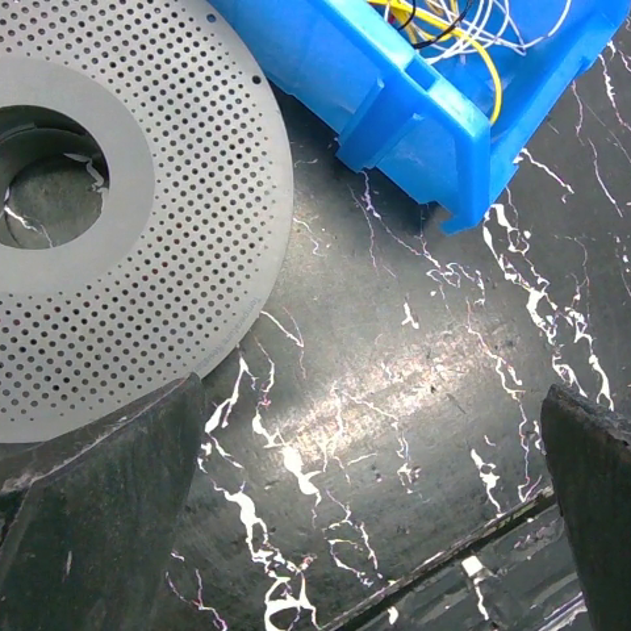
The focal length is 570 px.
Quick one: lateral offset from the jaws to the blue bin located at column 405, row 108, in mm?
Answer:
13 millimetres to the right
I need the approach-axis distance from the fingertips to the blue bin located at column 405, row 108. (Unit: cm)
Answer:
12.7 centimetres
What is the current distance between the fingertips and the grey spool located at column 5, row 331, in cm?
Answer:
15.1 centimetres
